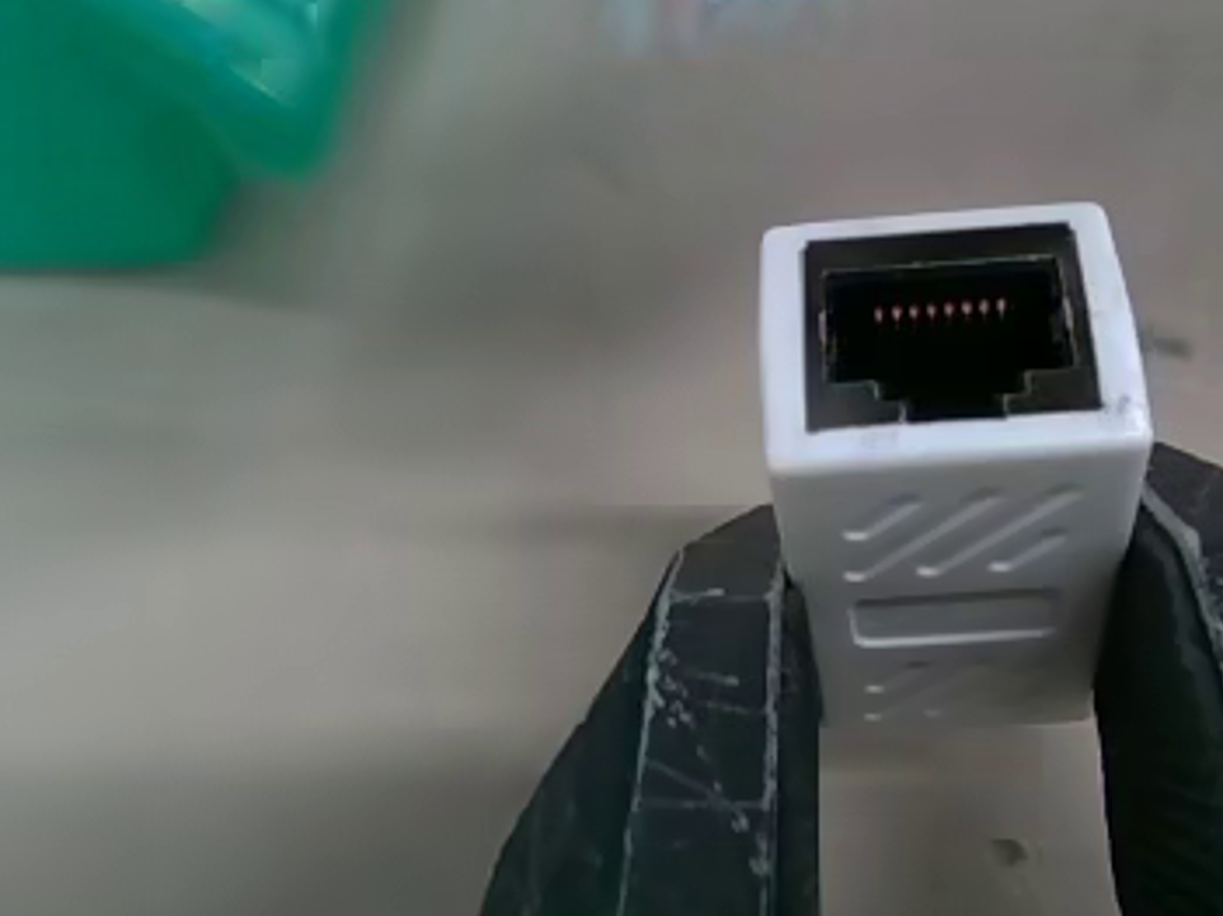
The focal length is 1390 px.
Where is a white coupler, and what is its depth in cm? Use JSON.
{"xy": [949, 440], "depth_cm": 7.6}
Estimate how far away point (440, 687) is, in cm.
10.8
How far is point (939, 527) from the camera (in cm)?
8.0
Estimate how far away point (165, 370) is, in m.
0.133
